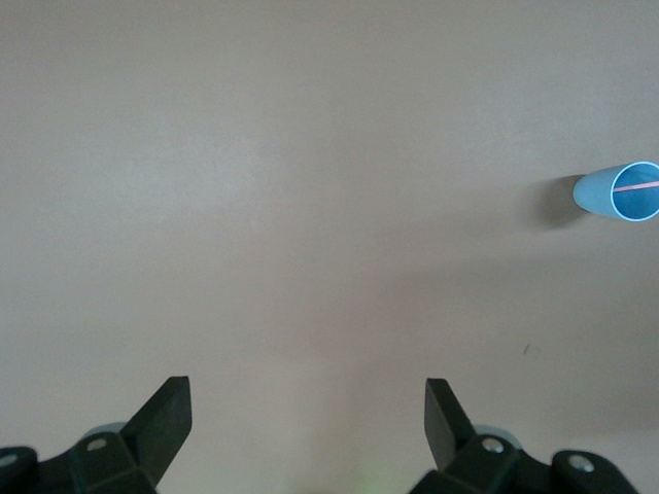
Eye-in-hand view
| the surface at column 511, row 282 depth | 64.5 cm |
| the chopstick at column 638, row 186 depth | 56.3 cm |
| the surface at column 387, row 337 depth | 65.8 cm |
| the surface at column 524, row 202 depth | 62.5 cm |
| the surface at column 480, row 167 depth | 61.7 cm |
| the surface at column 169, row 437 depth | 13.2 cm |
